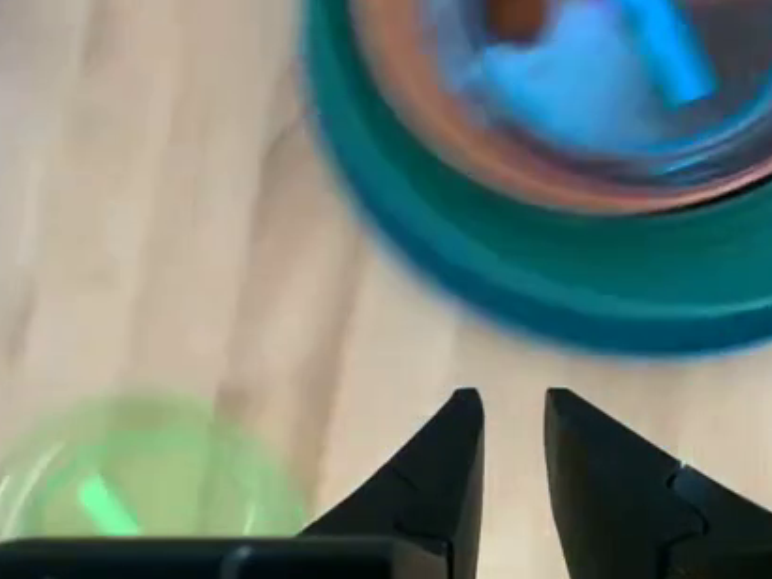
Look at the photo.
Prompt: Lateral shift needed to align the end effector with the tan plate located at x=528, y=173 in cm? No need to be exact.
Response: 1 cm to the right

